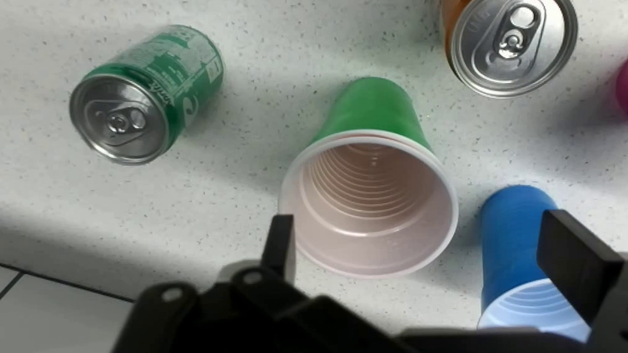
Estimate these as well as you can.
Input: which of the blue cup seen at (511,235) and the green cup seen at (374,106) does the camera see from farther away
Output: The blue cup
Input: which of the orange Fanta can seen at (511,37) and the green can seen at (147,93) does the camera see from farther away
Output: The green can
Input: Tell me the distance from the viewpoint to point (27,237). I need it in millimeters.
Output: About 475 mm
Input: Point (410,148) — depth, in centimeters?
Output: About 20.8 cm
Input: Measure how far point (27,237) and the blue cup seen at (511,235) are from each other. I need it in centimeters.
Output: About 45.9 cm
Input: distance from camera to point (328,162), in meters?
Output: About 0.278 m
